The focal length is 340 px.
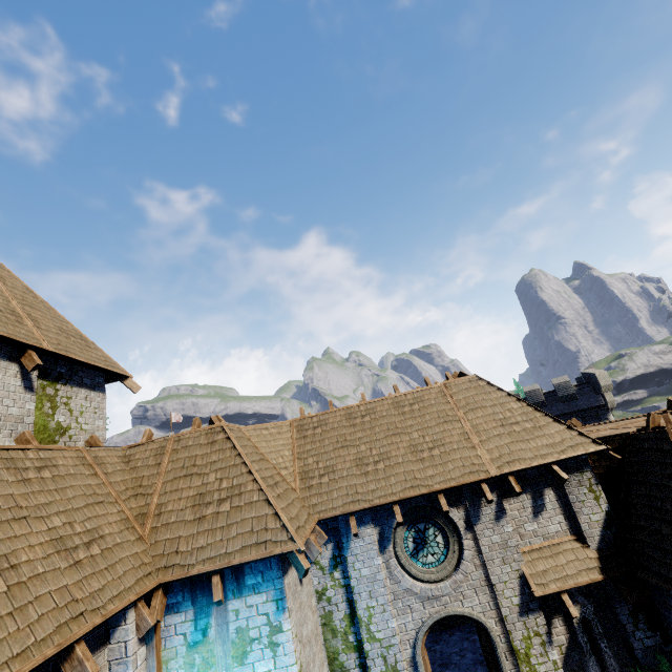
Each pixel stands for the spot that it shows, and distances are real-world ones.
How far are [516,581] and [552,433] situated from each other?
14.2 feet

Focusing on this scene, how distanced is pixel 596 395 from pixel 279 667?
3295 centimetres

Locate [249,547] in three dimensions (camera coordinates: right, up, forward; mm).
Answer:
(-1842, -4499, 7145)

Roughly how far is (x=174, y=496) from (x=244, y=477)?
1.75m

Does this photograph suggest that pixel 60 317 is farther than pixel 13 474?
Yes

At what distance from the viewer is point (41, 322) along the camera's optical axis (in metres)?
10.3

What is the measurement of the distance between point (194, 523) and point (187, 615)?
1730mm

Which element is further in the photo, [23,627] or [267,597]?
[267,597]

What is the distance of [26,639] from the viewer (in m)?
4.42

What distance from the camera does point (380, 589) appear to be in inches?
370

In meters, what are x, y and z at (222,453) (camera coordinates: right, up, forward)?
(-3.10, -3.19, 9.15)

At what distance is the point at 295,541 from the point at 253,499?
58.9 inches

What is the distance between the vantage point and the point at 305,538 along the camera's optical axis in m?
7.52

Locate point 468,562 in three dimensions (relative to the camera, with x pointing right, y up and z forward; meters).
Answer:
(3.77, -6.42, 9.53)

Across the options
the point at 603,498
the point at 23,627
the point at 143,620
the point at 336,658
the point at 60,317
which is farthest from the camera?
the point at 60,317

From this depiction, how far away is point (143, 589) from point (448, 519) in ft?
26.2

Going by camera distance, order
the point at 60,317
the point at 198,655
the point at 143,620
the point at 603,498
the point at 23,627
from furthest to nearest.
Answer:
the point at 60,317
the point at 603,498
the point at 198,655
the point at 143,620
the point at 23,627

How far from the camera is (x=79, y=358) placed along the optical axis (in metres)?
10.3

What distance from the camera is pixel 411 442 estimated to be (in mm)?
11133

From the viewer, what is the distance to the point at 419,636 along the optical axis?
29.5 feet

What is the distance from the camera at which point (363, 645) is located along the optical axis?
9031 mm

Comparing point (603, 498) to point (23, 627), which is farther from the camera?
point (603, 498)

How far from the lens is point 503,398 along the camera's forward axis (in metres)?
11.8
